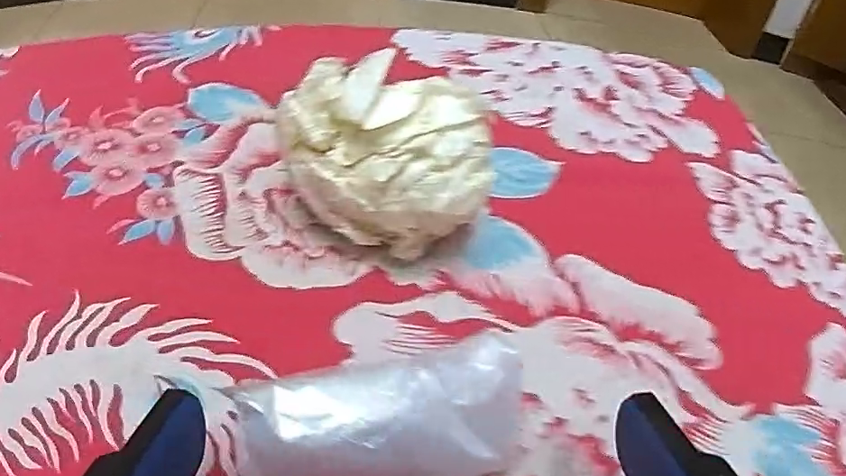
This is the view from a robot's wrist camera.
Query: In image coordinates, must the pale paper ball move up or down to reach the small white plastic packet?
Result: down
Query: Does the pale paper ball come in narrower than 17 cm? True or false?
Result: true
